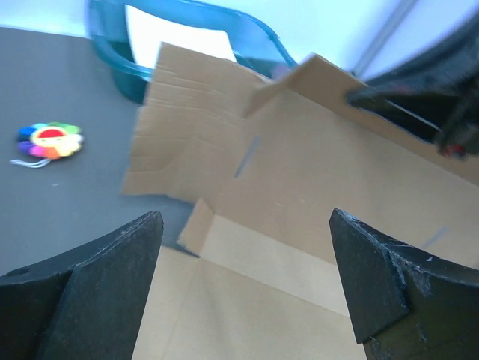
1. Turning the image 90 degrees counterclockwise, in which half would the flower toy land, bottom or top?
bottom
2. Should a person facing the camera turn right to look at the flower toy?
yes
